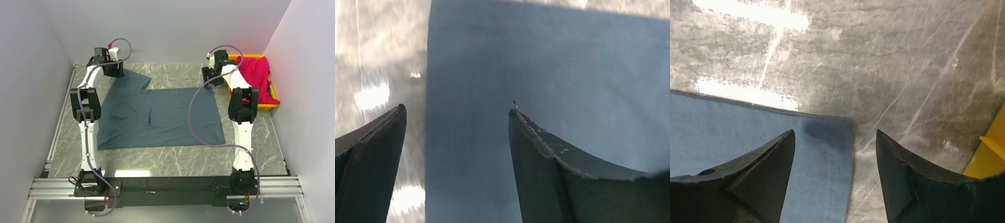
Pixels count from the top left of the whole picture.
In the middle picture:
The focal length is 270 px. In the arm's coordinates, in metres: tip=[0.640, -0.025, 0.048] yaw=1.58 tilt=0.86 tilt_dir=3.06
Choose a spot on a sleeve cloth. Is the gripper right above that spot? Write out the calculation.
Sleeve cloth: at (557, 80)
Where the gripper would land: (454, 107)
Gap right in the picture ~ 0.070 m
Gap up in the picture ~ 0.018 m
Picture right, in the arm's axes = (cos(yaw), sin(yaw)) = (cos(1.58), sin(1.58)) = (-0.009, 1.000)
Picture up, in the arm's axes = (-sin(yaw), cos(yaw)) = (-1.000, -0.009)
Move = gap right * picture right + gap up * picture up = 0.070 * (-0.009, 1.000) + 0.018 * (-1.000, -0.009) = (-0.019, 0.070) m
Goal = tip + move = (0.640, -0.025) + (-0.019, 0.070) = (0.621, 0.045) m
Length of the move = sqrt((-0.019)**2 + 0.070**2) = 0.073 m
Lined up (within 0.02 m)? 0.073 >= 0.02, so no
